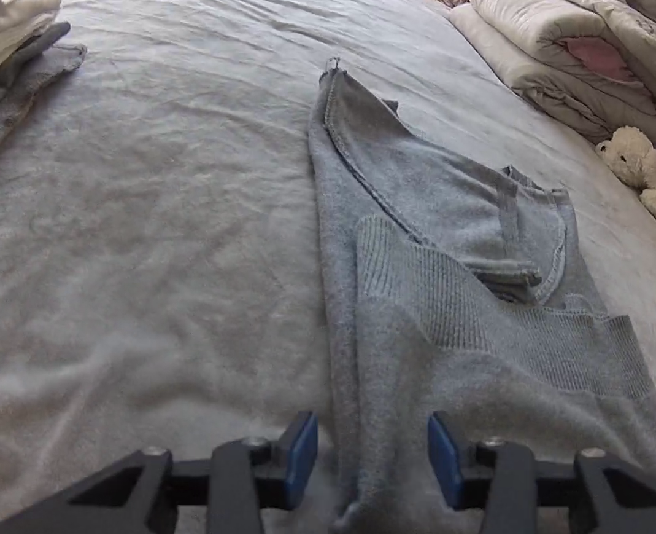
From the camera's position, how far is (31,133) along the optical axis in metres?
0.232

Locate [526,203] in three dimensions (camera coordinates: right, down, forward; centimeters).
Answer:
(18.4, -6.3, 40.1)

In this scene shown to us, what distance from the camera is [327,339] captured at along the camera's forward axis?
21.3cm

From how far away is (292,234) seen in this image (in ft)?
0.837

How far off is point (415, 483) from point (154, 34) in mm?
440

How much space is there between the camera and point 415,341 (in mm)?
194

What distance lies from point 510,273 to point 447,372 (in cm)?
12.4

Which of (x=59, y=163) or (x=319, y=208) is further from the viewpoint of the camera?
(x=319, y=208)

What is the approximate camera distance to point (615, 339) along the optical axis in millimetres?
279

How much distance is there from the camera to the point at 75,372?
0.151 metres

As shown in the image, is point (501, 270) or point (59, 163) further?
point (501, 270)

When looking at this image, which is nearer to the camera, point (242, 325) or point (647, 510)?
point (647, 510)

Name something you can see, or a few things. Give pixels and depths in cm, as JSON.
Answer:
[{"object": "grey bed", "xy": [131, 248], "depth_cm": 20.7}]

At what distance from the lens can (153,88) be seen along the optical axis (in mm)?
314

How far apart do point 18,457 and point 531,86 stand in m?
0.968

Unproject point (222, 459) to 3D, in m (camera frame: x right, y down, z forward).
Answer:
(-0.023, 0.040, 0.090)

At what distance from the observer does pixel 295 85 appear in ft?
1.339

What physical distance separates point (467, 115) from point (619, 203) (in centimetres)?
30.1
